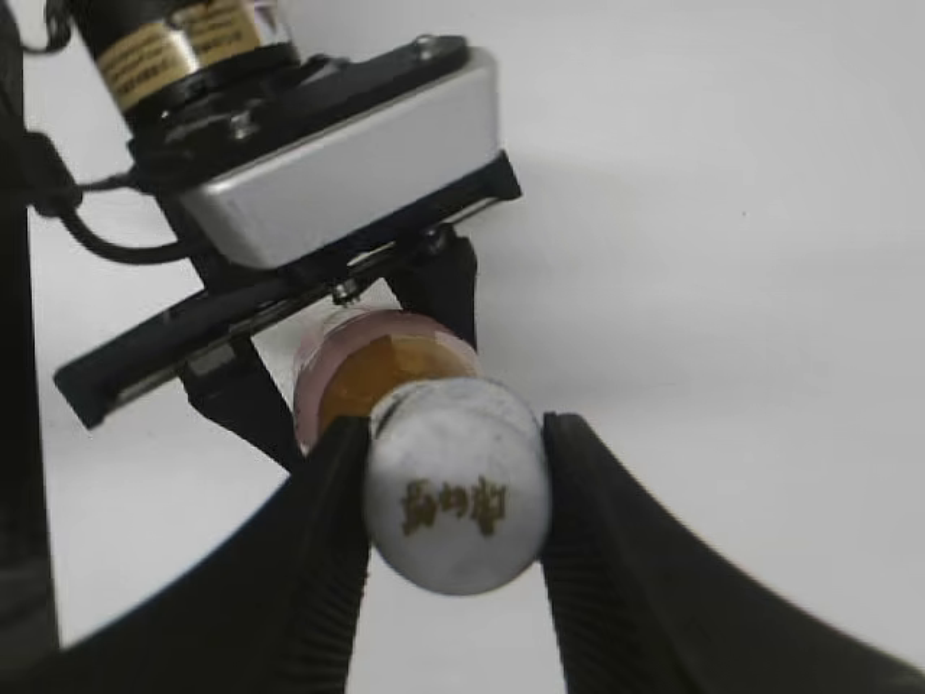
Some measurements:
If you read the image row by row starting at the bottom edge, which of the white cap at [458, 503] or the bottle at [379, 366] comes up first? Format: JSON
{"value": "the white cap"}

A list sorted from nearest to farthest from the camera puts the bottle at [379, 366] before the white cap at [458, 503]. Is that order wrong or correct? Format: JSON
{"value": "wrong"}

